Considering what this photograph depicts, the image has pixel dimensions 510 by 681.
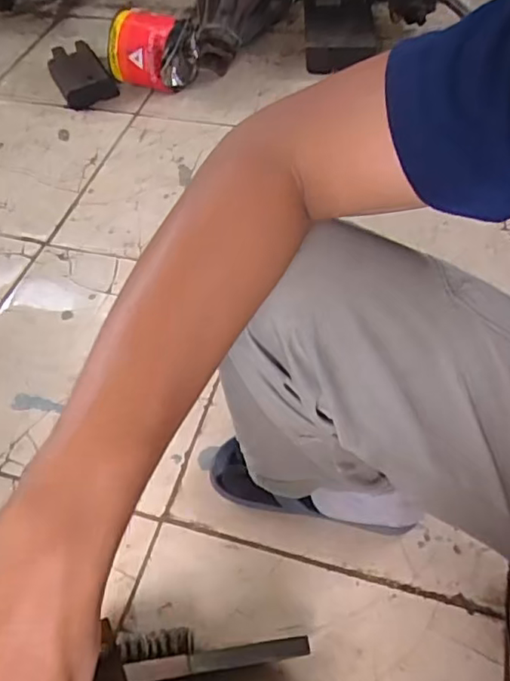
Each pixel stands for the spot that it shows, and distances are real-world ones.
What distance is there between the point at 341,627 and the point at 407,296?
46.2 cm

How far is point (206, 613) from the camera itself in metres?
0.679

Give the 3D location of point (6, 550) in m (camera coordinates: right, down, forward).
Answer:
(-0.104, 0.087, 0.250)

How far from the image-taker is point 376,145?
278mm

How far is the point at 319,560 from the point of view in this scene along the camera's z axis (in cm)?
70.8

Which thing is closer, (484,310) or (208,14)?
(484,310)

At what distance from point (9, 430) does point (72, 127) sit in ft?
2.418

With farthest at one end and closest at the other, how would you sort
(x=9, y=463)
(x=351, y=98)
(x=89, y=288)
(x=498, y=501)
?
(x=89, y=288) → (x=9, y=463) → (x=498, y=501) → (x=351, y=98)

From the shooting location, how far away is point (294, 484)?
57.9cm

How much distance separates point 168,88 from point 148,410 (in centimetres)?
120.8

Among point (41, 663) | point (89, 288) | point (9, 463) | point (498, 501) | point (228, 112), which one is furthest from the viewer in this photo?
point (228, 112)

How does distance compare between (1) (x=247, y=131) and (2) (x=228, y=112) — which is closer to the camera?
(1) (x=247, y=131)

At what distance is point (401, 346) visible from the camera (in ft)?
1.137

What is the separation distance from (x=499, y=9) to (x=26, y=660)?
341mm

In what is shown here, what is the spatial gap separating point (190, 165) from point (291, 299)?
928 millimetres

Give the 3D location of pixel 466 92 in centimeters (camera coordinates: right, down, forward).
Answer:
(9.5, -11.1, 25.4)

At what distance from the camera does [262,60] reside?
1370mm

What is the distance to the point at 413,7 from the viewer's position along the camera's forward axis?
1236mm

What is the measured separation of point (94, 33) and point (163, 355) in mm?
1621

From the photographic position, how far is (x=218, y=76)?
1.343 m

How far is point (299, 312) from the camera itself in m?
0.334

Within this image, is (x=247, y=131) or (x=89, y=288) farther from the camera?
(x=89, y=288)

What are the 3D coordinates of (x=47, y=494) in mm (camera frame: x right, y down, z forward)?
(-89, 65, 256)
